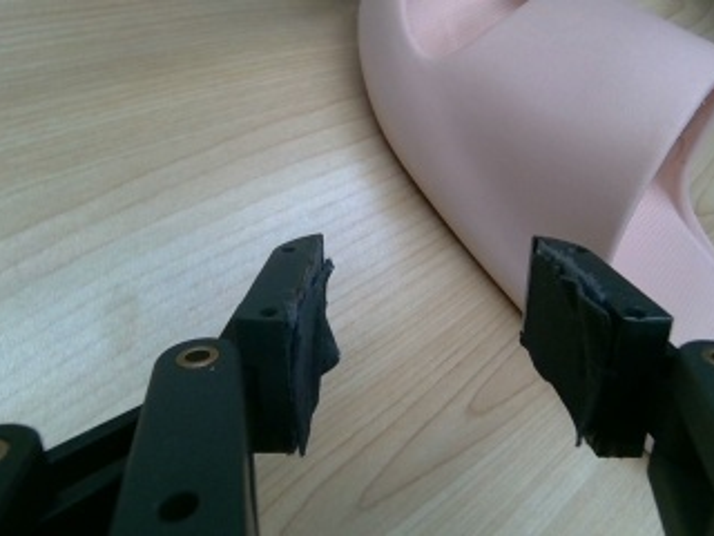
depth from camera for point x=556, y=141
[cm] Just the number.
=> 15.2
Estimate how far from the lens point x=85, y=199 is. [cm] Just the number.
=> 15.0
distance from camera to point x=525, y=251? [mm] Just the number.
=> 167
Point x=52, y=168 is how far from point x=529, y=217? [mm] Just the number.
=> 151
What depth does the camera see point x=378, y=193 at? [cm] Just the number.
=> 18.7
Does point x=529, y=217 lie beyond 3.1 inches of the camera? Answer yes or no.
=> Yes.
